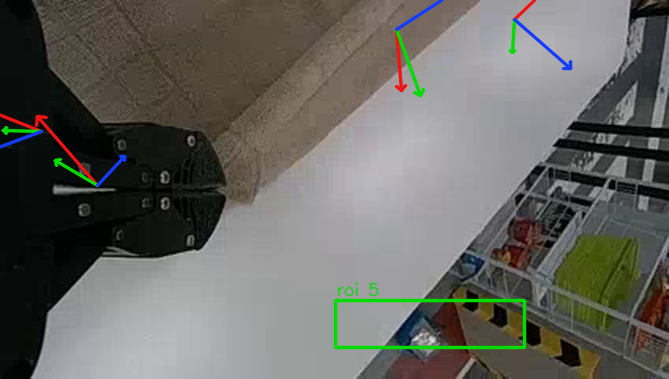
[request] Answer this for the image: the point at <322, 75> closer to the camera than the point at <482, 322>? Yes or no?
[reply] Yes.
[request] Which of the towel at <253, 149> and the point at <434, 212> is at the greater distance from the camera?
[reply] The point at <434, 212>.
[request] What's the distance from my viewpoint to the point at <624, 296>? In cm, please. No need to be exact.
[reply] 140 centimeters.
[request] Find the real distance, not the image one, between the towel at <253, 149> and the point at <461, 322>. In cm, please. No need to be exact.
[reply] 254 centimeters.
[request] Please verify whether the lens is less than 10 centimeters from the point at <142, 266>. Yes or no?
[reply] No.
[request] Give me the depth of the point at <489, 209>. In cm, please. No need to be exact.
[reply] 59 centimeters.
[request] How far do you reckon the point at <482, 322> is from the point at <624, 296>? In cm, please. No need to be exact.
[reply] 92 centimeters.
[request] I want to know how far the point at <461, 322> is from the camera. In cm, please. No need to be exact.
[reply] 242 centimeters.
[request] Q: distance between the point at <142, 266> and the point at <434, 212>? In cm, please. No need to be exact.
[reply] 37 centimeters.
